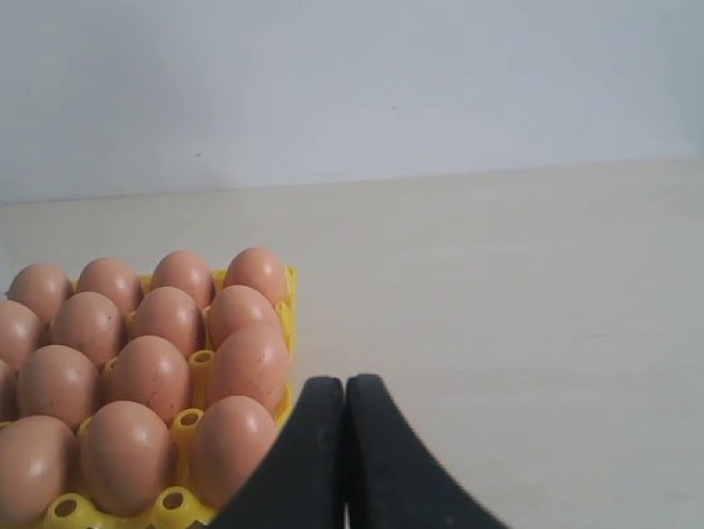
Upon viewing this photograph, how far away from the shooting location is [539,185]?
67.7cm

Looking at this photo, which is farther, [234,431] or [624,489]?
[624,489]

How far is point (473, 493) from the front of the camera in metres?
0.350

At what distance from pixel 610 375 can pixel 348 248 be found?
0.790ft

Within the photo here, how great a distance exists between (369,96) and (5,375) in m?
0.429

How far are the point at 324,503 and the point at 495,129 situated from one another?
64.7cm

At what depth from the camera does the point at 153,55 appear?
621 millimetres

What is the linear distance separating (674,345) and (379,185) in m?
0.336

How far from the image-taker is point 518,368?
433mm

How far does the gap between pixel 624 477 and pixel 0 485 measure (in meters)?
0.304

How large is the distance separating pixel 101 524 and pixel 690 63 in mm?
654

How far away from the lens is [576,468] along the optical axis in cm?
36.2

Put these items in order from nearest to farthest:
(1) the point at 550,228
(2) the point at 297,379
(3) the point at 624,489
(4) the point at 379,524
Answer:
1. (4) the point at 379,524
2. (3) the point at 624,489
3. (2) the point at 297,379
4. (1) the point at 550,228

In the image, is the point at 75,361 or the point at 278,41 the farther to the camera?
the point at 278,41

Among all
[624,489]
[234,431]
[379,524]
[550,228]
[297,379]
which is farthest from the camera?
[550,228]

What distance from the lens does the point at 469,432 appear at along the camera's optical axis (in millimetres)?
386

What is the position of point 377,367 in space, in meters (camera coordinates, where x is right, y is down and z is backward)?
(0.017, 0.068, -0.438)

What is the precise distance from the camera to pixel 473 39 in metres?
0.632

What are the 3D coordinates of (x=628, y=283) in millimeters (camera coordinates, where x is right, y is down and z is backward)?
(213, 14, -516)

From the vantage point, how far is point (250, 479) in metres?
0.084

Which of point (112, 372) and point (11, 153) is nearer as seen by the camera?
point (112, 372)

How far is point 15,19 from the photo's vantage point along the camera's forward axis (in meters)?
0.596

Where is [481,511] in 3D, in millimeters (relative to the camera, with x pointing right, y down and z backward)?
(15, 28, -76)
